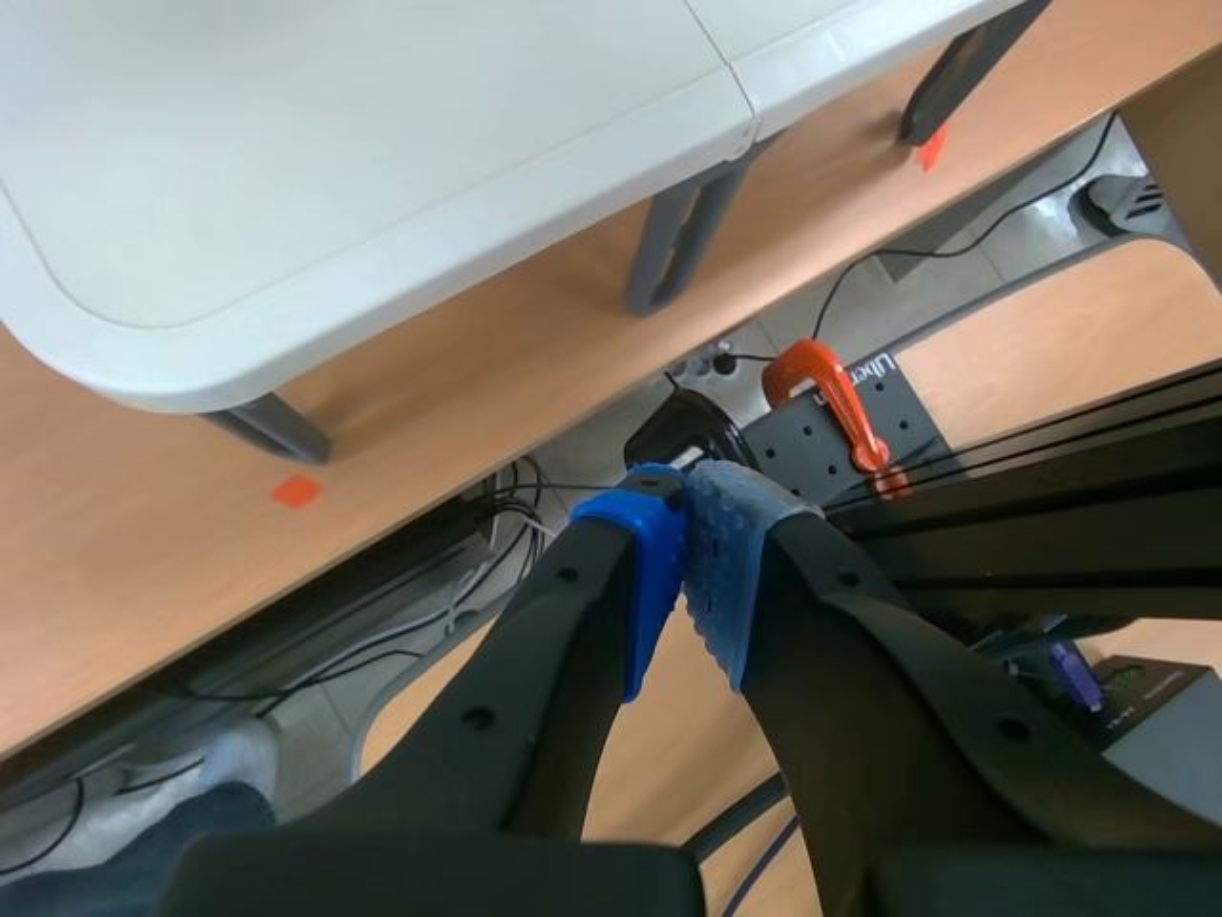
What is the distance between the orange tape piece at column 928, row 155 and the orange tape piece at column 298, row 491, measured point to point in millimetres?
510
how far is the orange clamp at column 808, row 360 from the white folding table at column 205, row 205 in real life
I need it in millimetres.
359
